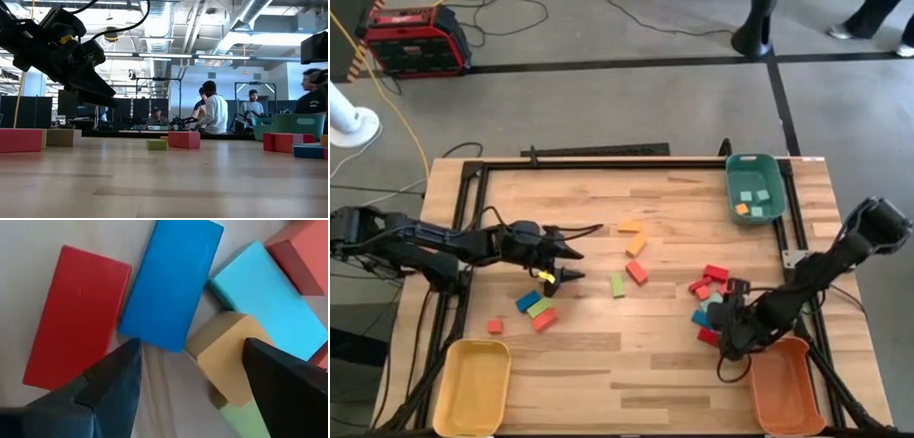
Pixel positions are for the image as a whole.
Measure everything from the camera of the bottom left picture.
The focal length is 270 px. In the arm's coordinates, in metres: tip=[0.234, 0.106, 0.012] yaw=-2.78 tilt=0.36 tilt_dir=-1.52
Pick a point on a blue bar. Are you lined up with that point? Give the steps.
Blue bar: at (172, 277)
Spot straight below the gripper: (199, 350)
Gap right in the picture: about -0.012 m
Gap up in the picture: about 0.029 m
Picture right, in the arm's axes = (cos(yaw), sin(yaw)) = (cos(-2.78), sin(-2.78)) = (-0.935, -0.354)
Picture up, in the arm's axes = (-sin(yaw), cos(yaw)) = (0.354, -0.935)
Move = gap right * picture right + gap up * picture up = -0.012 * (-0.935, -0.354) + 0.029 * (0.354, -0.935) = (0.021, -0.023) m
New position = tip + move = (0.234, 0.106) + (0.021, -0.023) = (0.255, 0.083) m
Distance to move = sqrt(0.021^2 + (-0.023)^2) = 0.031 m
Lined up (within 0.02 m)? 0.031 >= 0.02, so no
